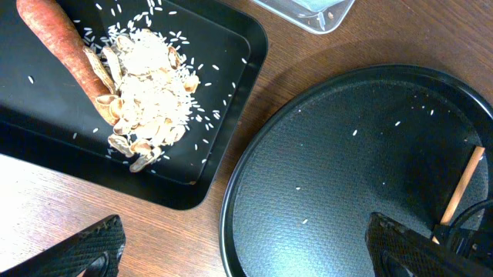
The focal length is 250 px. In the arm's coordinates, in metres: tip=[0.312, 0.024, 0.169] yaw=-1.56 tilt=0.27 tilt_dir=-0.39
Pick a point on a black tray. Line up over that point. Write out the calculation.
Black tray: at (48, 111)
Spot straight below the gripper: (229, 144)
Gap right in the picture ≈ -0.174 m
Gap up in the picture ≈ 0.029 m
Picture right, in the arm's axes = (cos(yaw), sin(yaw)) = (cos(-1.56), sin(-1.56)) = (0.011, -1.000)
Picture up, in the arm's axes = (-sin(yaw), cos(yaw)) = (1.000, 0.011)
Move = gap right × picture right + gap up × picture up = -0.174 × (0.011, -1.000) + 0.029 × (1.000, 0.011) = (0.027, 0.174) m
New position = tip + move = (0.312, 0.024) + (0.027, 0.174) = (0.339, 0.198) m
Length of the move = √(0.027² + 0.174²) = 0.176 m
Lined up before the move (within 0.02 m)? 0.176 ≥ 0.02, so no
